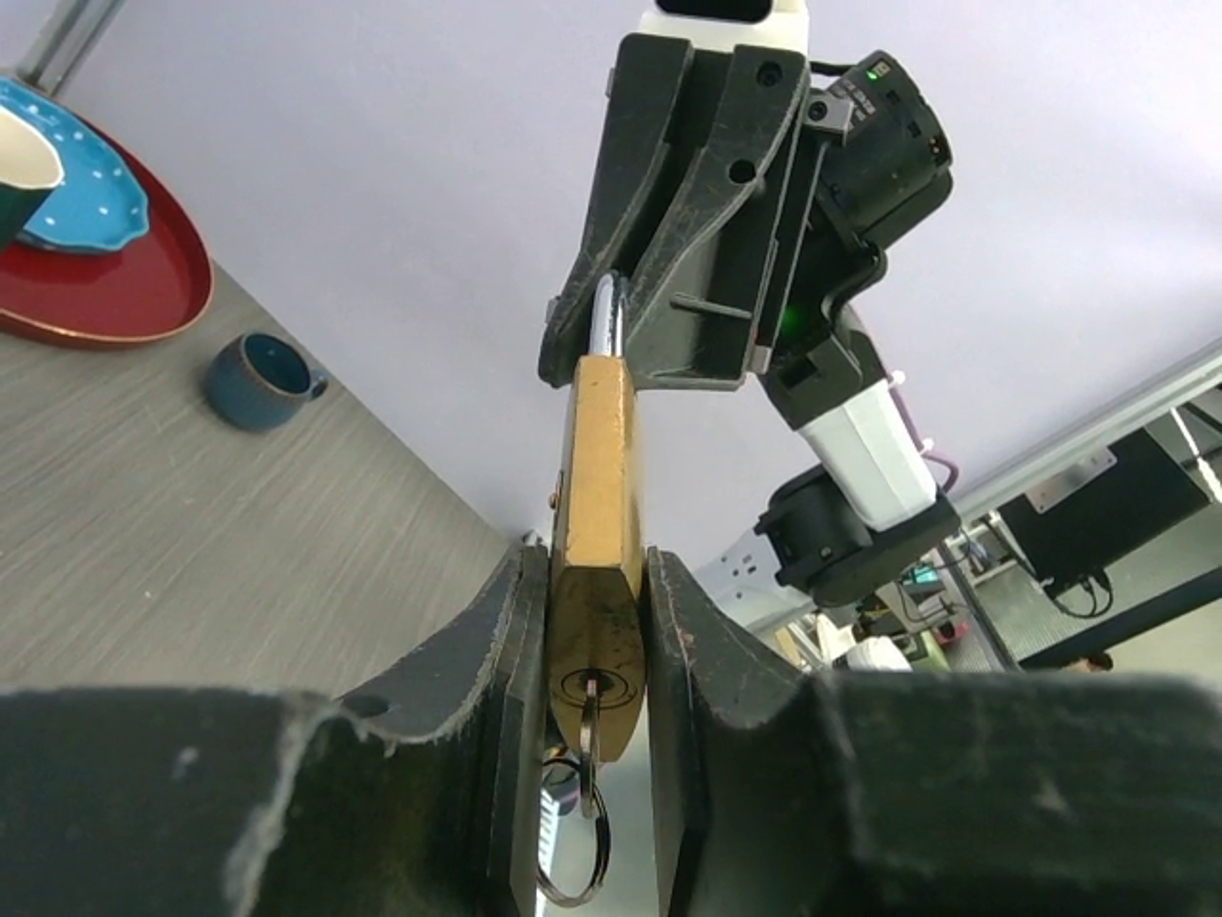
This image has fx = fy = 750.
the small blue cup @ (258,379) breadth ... 96 mm
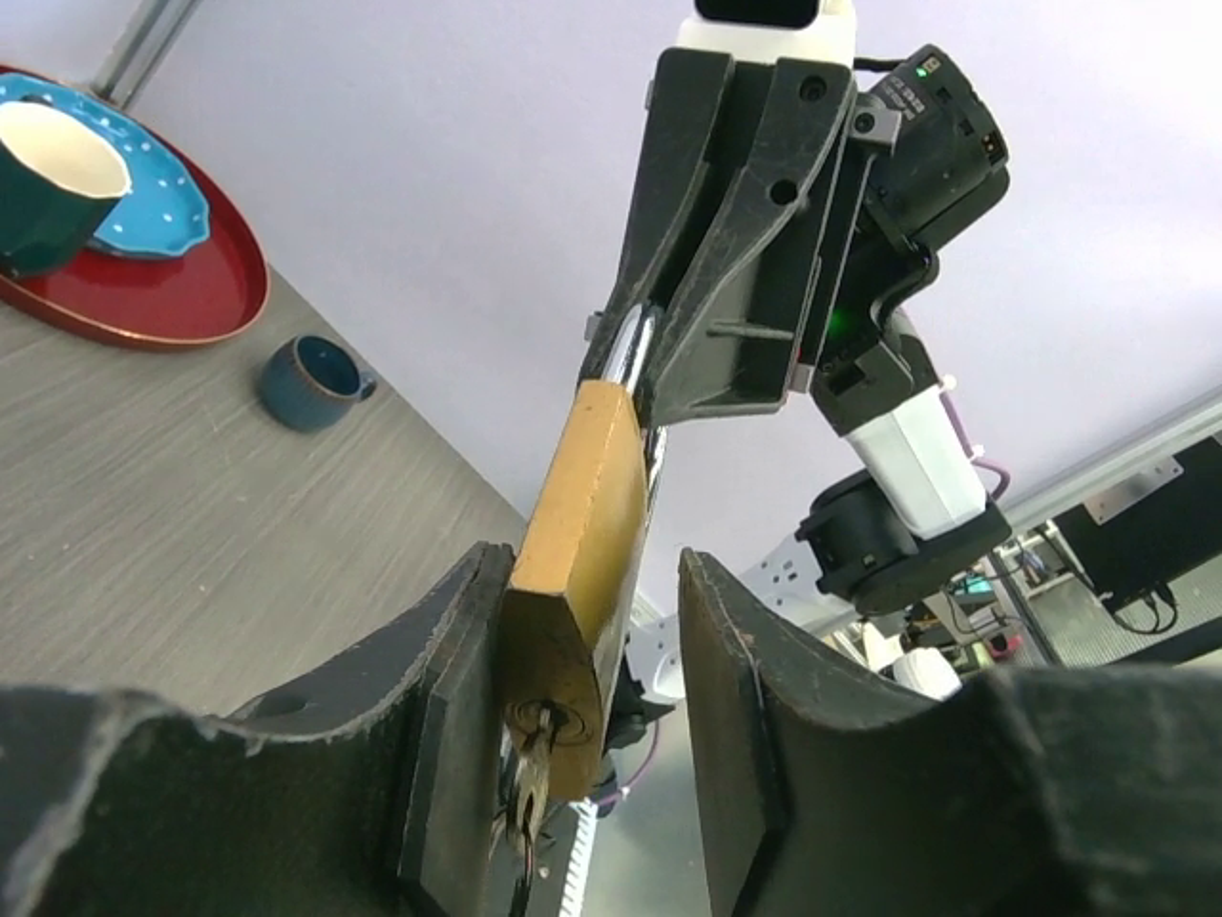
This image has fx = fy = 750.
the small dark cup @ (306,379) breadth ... 97 mm
